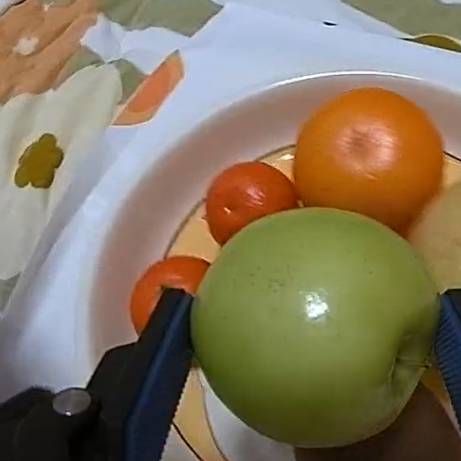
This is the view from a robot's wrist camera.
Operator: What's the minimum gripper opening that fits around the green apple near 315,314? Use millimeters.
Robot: 50 millimeters.
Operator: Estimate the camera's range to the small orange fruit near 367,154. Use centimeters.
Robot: 18.0 centimeters.
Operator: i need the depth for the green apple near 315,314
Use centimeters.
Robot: 9.2 centimeters.
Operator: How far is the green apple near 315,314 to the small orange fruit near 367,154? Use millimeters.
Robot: 95 millimeters.
